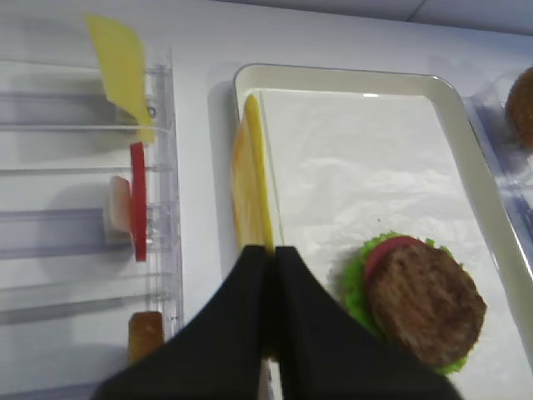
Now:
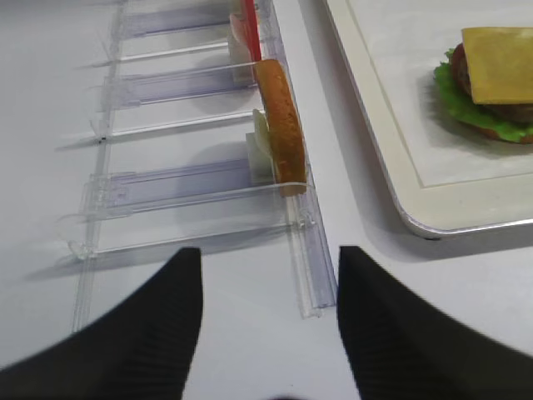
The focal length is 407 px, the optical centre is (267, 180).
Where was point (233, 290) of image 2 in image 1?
out of view
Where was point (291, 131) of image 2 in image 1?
out of view
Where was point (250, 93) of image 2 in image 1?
[126, 258]
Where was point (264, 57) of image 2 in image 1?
[151, 198]
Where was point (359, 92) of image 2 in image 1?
hidden
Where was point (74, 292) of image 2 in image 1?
out of view
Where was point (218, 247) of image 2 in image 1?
out of view
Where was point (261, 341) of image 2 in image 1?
out of view
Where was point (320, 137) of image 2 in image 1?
hidden
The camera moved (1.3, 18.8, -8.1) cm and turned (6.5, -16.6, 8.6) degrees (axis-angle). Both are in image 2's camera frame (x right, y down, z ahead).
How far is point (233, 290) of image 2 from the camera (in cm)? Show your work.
In image 1: out of view, so can't triangulate
Estimated depth ≈ 28.9 cm
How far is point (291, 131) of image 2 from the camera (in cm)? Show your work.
In image 1: out of view, so can't triangulate
Estimated depth ≈ 25.2 cm
